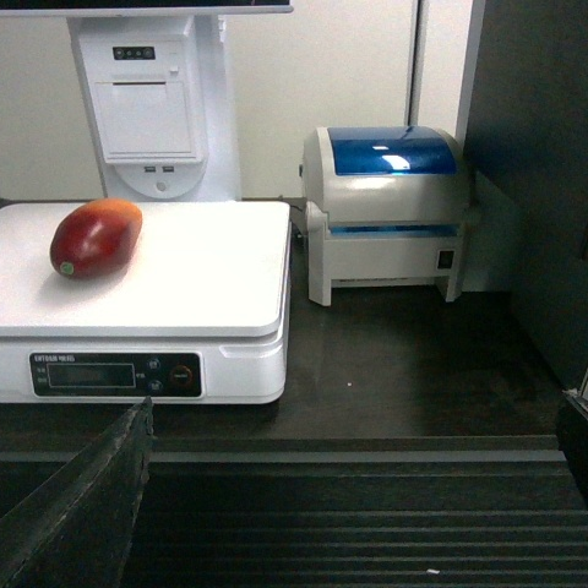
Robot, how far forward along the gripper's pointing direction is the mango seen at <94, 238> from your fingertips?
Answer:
~29.3 cm
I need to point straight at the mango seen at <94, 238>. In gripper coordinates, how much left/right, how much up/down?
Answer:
left 18.0 cm; down 8.2 cm
